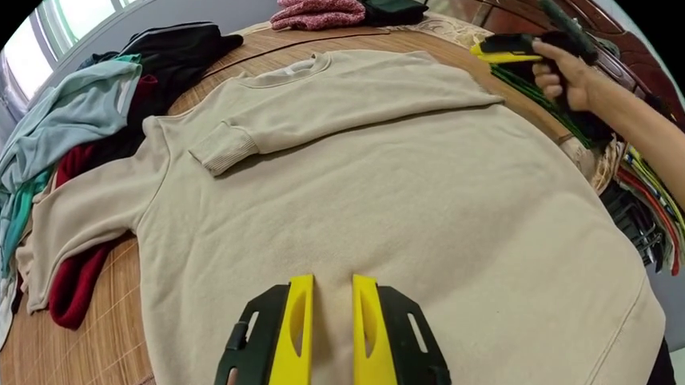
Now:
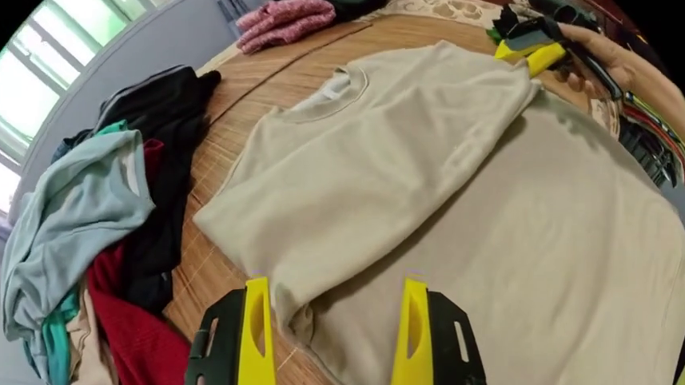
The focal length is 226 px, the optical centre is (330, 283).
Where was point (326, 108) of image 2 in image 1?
[276, 79]
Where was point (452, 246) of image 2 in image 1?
[274, 181]
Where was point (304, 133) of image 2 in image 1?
[247, 95]
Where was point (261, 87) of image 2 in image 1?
[256, 58]
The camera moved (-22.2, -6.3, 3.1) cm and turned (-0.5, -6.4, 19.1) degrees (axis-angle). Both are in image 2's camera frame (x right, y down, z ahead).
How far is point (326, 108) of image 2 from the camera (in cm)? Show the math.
Match in image 1: (276, 79)
Lens distortion: too large to triangulate
Estimated depth: about 37.4 cm
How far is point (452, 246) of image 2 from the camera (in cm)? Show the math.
Match in image 1: (274, 181)
Lens distortion: too large to triangulate
Estimated depth: about 24.1 cm
